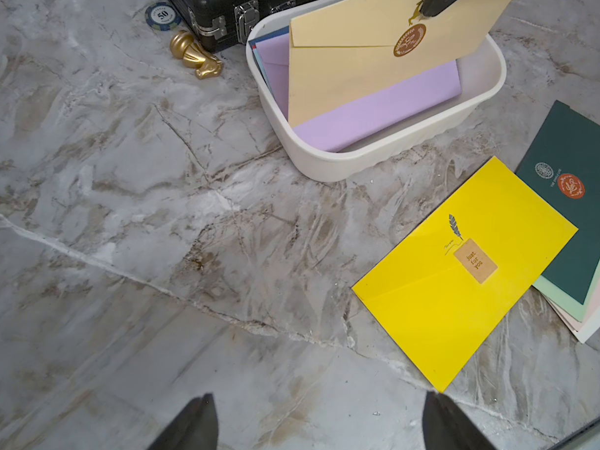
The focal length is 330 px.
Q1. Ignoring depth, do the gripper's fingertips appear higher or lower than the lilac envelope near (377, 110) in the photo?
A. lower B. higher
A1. A.

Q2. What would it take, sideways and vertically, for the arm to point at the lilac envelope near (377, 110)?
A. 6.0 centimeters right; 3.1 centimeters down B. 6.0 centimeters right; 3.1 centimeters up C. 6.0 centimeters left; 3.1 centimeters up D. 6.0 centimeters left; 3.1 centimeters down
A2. B.

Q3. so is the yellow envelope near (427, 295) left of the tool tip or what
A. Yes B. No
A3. B.

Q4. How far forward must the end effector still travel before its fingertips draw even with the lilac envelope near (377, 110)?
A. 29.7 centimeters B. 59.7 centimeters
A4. A.

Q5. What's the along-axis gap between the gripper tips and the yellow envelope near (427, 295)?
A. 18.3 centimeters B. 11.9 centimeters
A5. A.

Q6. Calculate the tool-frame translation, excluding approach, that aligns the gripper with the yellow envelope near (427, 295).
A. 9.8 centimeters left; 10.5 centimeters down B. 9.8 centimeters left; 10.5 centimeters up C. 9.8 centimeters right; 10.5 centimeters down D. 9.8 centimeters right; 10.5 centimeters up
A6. C.

